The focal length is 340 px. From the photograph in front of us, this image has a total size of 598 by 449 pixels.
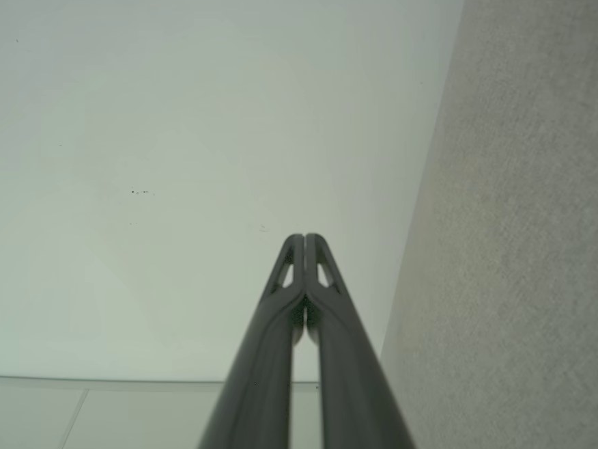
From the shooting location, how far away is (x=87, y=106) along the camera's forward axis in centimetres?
52.4

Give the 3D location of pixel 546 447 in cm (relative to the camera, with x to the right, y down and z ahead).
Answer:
(13.1, 11.8, 16.8)

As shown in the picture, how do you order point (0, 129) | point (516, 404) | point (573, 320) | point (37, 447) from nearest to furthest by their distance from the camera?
1. point (573, 320)
2. point (516, 404)
3. point (0, 129)
4. point (37, 447)

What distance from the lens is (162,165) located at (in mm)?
572

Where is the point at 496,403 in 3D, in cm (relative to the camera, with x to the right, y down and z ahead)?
(12.9, 11.6, 21.1)

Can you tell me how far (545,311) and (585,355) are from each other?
0.095 ft

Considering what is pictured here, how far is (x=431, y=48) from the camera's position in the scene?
50.3 cm

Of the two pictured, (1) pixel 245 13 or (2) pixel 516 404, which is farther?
(1) pixel 245 13

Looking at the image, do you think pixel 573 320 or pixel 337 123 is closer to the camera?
pixel 573 320

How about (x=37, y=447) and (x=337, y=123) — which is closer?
(x=337, y=123)

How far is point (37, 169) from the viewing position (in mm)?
572

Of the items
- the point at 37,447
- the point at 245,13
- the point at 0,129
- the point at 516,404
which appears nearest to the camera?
the point at 516,404

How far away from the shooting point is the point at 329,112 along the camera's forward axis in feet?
1.748

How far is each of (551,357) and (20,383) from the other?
111.4 cm

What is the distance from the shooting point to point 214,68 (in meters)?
0.501

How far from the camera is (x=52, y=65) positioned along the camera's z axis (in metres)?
0.494

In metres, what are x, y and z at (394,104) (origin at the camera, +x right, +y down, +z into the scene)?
(0.151, -0.189, 0.523)

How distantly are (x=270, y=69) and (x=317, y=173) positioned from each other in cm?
18.2

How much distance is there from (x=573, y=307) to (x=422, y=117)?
0.441 meters

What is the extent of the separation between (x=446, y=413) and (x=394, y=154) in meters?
0.399

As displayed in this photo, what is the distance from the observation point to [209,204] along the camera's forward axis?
2.007 feet

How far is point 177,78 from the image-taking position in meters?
0.507

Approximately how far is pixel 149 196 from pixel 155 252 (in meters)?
0.124
